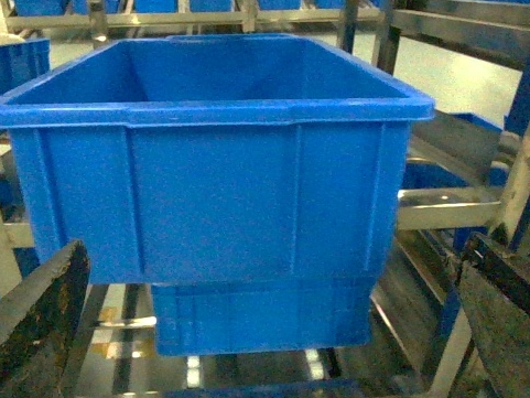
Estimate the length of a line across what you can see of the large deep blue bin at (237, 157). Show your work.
Physical span ≈ 31.1 cm
Edges: (18, 163), (404, 154)
Apparent span = √((404 - 18)² + (163 - 154)²) = 386 px
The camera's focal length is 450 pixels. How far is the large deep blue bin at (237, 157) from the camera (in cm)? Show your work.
Depth = focal length · physical span / apparent span = 450 · 31.1 / 386 = 36.3 cm
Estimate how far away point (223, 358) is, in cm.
107.2
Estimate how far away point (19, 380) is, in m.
0.072
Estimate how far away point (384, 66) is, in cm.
113.4
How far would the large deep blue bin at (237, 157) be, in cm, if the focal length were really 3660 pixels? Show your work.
Depth = focal length · physical span / apparent span = 3660 · 31.1 / 386 = 294.9 cm
